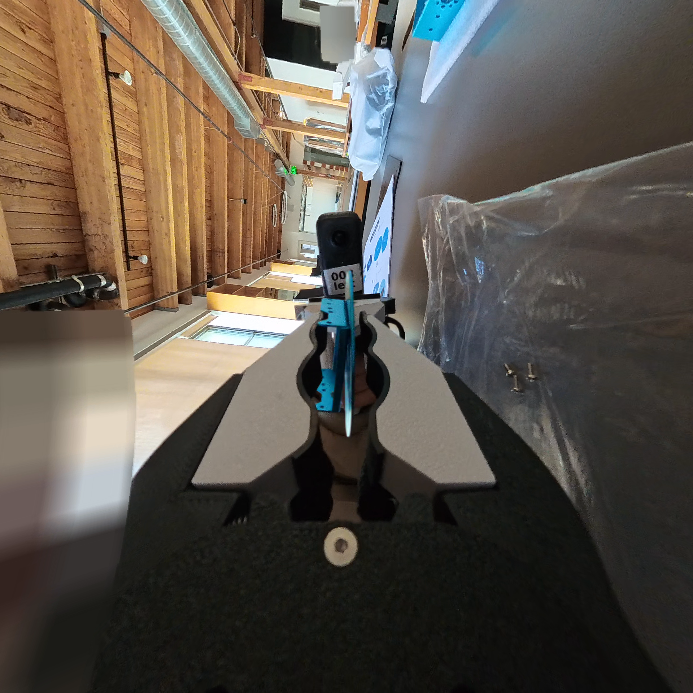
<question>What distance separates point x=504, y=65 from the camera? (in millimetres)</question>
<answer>155 millimetres or so.</answer>
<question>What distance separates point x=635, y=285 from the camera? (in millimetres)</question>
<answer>77 millimetres or so.</answer>
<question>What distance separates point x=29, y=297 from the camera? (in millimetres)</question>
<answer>2167 millimetres or so.</answer>
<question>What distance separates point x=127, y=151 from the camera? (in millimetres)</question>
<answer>3632 millimetres or so.</answer>
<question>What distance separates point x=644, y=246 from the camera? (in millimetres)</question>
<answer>76 millimetres or so.</answer>
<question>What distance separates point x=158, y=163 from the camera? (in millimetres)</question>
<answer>3982 millimetres or so.</answer>
